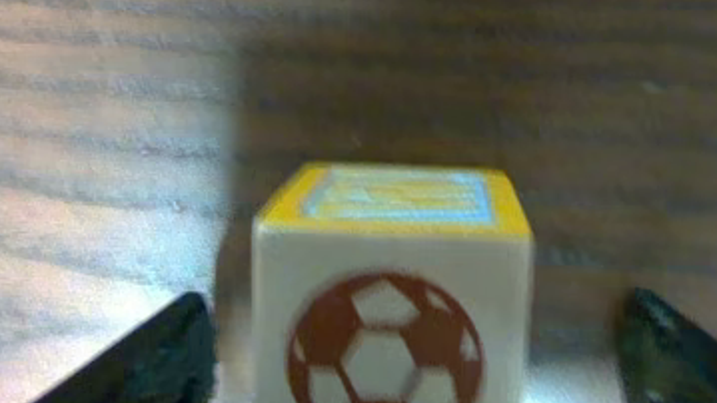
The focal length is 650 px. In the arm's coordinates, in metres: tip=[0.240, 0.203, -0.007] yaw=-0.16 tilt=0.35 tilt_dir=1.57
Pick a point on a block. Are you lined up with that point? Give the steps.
Block: at (392, 244)
Spot straight below the gripper: (404, 348)
Offset right in the picture ≈ 0.000 m
Offset up in the picture ≈ 0.023 m
Picture right, in the arm's axes = (cos(yaw), sin(yaw)) = (cos(-0.16), sin(-0.16)) = (0.987, -0.159)
Picture up, in the arm's axes = (-sin(yaw), cos(yaw)) = (0.159, 0.987)
Move = offset right × picture right + offset up × picture up = 0.000 × (0.987, -0.159) + 0.023 × (0.159, 0.987) = (0.004, 0.023) m
New position = tip + move = (0.240, 0.203) + (0.004, 0.023) = (0.244, 0.226) m
Length of the move = √(0.004² + 0.023²) = 0.023 m
Lined up (within 0.02 m)? 0.023 ≥ 0.02, so no
